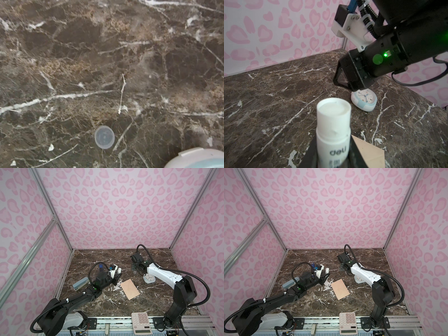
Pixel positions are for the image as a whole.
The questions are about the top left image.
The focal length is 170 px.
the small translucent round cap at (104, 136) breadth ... 3 centimeters
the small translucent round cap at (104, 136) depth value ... 23 centimeters
